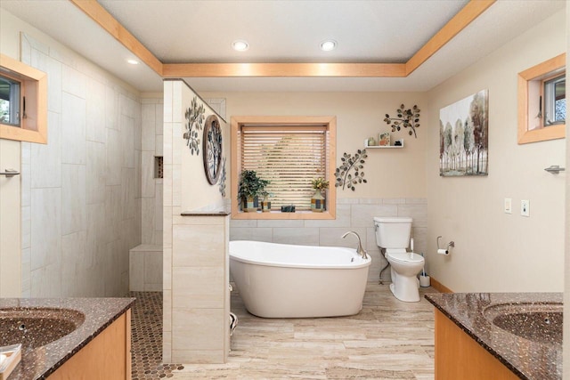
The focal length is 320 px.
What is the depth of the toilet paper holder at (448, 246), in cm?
348.2
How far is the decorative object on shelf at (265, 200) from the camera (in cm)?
427.7
